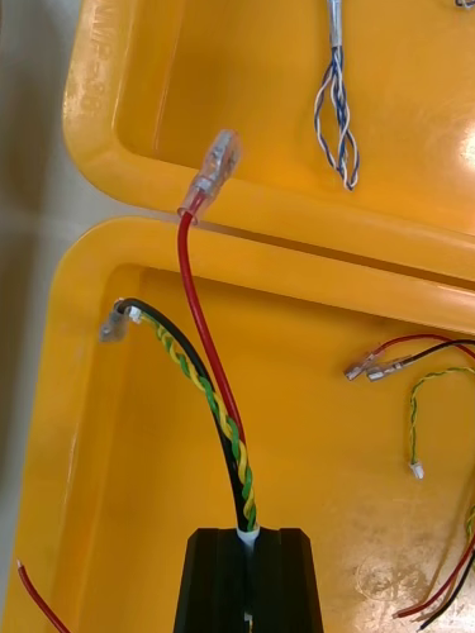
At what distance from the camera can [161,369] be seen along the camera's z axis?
23.0cm

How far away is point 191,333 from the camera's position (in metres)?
0.227

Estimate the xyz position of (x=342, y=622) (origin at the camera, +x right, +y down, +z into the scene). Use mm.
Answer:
(55, 159, 260)

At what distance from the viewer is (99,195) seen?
0.711 feet

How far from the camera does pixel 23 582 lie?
0.175m

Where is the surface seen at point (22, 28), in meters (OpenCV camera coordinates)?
(-0.089, -0.119, 0.202)

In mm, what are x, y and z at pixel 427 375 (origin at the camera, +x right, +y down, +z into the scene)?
(90, 28, 236)

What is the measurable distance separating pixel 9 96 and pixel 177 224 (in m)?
0.113

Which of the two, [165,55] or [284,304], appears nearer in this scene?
[165,55]

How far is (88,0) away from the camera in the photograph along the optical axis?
0.464ft

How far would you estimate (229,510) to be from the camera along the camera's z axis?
24.5cm

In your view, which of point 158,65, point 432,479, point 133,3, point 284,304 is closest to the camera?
point 133,3

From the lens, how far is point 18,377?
0.757 ft

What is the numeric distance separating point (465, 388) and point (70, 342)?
7.18 inches

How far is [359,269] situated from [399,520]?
0.154 meters

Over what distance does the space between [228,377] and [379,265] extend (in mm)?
96

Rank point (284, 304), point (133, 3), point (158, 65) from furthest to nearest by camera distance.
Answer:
point (284, 304), point (158, 65), point (133, 3)

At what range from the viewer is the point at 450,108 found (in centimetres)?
21.2

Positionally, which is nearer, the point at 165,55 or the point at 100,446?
the point at 165,55

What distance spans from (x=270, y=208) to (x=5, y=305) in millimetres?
136

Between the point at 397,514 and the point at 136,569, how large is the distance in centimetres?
13.2

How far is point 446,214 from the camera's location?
222 millimetres

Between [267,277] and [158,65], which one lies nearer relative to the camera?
[267,277]
